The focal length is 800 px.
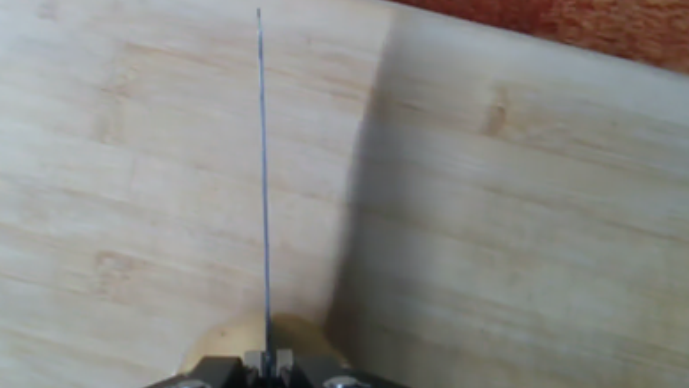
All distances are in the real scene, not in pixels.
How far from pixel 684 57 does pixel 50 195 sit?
248mm

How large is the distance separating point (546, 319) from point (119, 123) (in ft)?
0.58

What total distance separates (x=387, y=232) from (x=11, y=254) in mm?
145

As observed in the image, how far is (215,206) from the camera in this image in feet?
0.99

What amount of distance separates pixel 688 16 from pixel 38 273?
0.27m

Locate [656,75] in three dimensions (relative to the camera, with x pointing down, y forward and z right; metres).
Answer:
(-0.043, 0.298, 0.112)

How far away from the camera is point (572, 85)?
0.976ft

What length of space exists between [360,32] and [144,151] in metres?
0.09

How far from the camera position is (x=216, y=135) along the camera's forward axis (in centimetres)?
29.9

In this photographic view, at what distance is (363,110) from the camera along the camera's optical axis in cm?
29.8

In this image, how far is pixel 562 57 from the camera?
0.972 ft

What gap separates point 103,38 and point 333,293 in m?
0.13

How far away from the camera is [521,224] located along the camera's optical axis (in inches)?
11.95

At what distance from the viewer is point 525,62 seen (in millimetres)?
296

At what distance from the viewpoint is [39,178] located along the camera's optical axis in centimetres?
30.1

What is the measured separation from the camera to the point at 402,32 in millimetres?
295

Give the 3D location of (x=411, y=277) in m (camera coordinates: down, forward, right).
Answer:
(0.031, 0.306, 0.025)

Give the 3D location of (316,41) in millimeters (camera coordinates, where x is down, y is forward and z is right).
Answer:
(-57, 295, -10)
